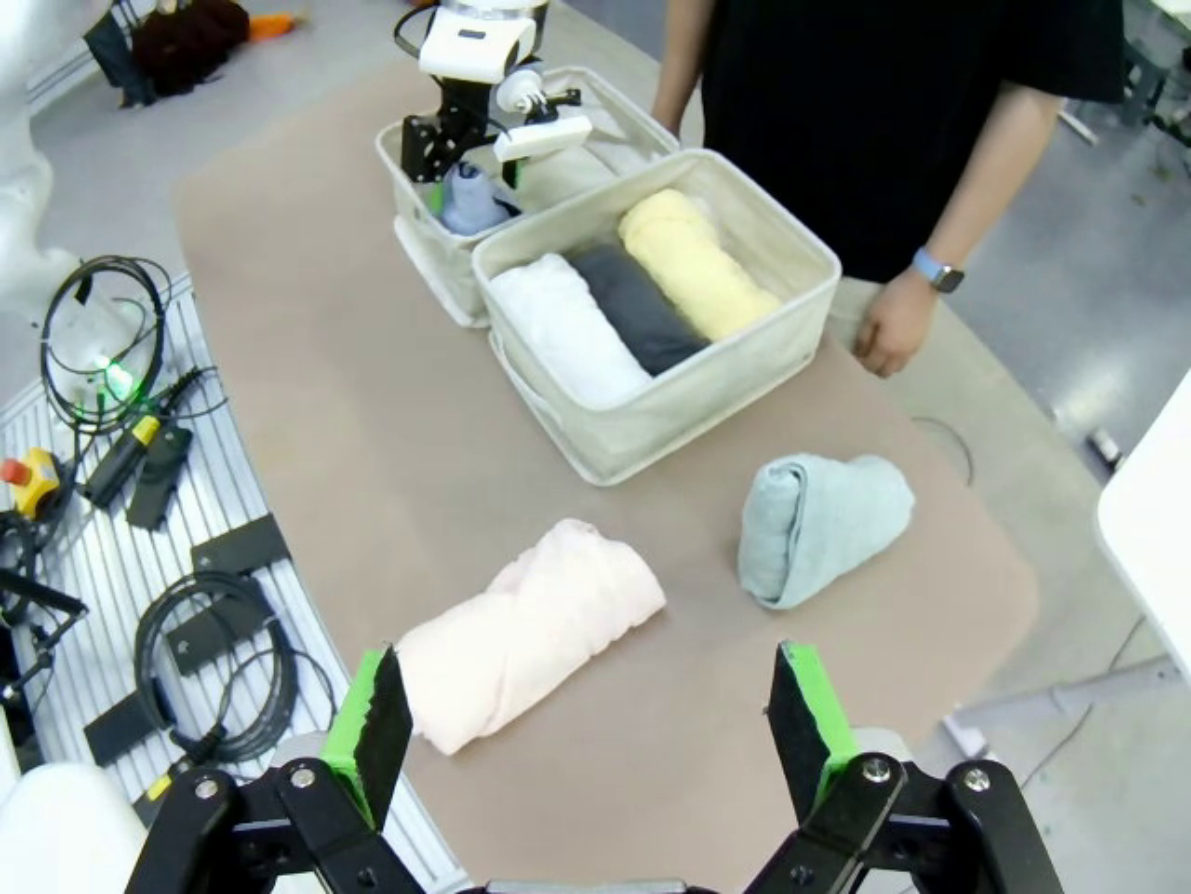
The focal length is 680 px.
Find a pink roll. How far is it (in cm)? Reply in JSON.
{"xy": [531, 634], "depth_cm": 50.1}
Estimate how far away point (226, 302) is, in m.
0.74
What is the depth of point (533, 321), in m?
0.61
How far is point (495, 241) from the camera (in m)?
0.59
